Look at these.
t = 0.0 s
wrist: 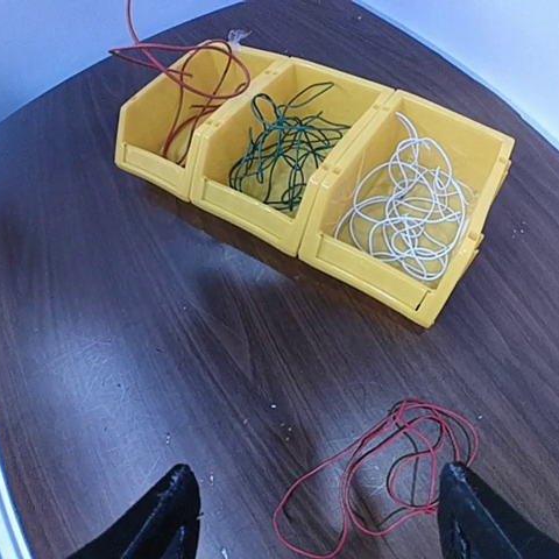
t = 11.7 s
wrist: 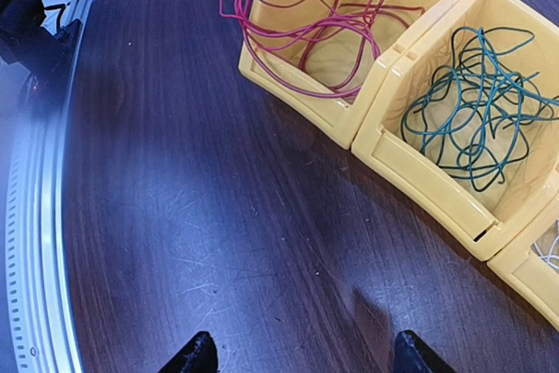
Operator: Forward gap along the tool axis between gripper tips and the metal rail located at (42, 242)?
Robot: 15.2 cm
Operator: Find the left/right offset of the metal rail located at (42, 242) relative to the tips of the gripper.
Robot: left 29.1 cm
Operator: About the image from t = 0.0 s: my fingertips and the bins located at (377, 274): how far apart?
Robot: 21.5 cm
